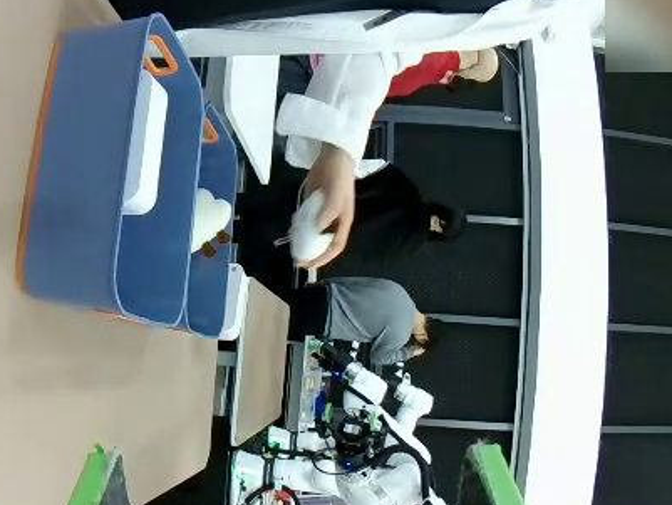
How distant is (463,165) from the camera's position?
453.8 cm

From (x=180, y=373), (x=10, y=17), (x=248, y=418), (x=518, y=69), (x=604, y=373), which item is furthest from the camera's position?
(x=518, y=69)

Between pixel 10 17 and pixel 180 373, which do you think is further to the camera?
pixel 180 373

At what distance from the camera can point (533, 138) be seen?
4.415 m

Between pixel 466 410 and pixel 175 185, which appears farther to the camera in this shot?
pixel 466 410

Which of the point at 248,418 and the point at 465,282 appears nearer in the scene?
the point at 248,418

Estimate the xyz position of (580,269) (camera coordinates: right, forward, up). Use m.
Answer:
(1.788, 4.200, -0.101)

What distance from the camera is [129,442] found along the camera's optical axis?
0.713 meters

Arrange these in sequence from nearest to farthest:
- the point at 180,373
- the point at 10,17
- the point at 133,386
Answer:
the point at 10,17 < the point at 133,386 < the point at 180,373

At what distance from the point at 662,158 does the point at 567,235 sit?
44.35 inches

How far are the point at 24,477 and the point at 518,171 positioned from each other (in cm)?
444.6

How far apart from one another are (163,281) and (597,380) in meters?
4.123

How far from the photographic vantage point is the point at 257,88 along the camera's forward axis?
1515 millimetres

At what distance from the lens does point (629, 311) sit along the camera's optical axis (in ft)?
13.725

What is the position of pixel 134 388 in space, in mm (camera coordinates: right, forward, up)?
(-256, 734, -173)

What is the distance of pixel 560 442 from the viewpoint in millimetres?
4026

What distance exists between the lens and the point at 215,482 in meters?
1.985

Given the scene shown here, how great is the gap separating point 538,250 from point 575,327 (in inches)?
24.18

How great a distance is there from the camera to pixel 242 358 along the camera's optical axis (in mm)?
1976

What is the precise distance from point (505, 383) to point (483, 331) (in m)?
0.413

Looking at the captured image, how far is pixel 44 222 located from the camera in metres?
0.463

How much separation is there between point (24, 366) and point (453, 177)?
4280 millimetres

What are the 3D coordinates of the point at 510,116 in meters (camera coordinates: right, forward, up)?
(1.368, 4.550, 1.061)
